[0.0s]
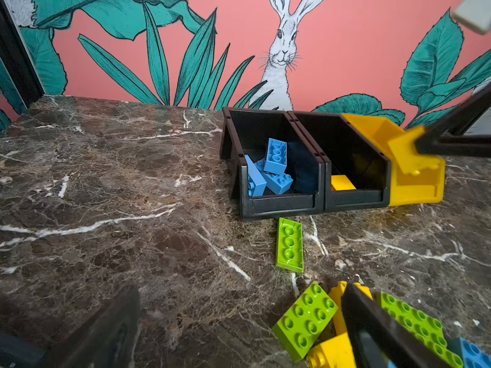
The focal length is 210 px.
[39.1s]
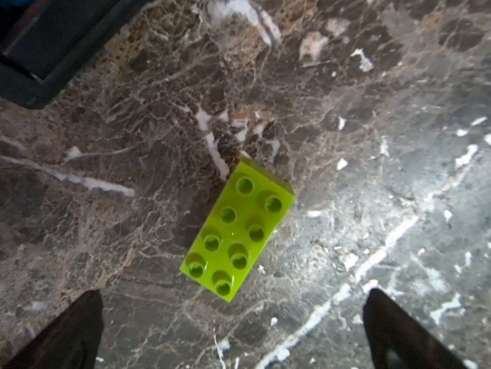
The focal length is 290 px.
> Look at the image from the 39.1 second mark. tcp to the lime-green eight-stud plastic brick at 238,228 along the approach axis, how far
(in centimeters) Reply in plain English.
The lime-green eight-stud plastic brick at 238,228: 4.7 cm.
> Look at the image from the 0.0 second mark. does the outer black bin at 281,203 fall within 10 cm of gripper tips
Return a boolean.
False
